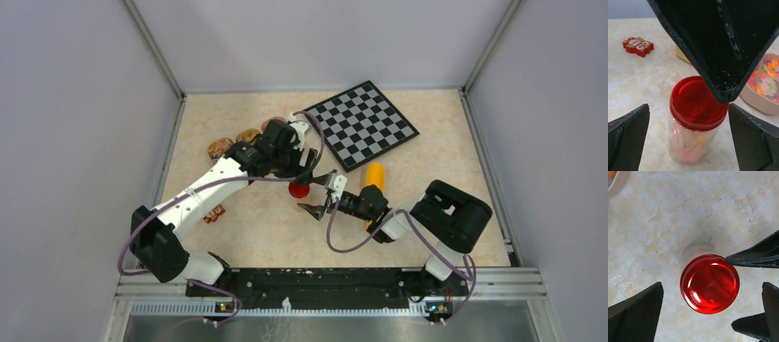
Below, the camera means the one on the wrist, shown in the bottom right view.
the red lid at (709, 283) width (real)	6.4 centimetres
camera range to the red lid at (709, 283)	18.9 centimetres
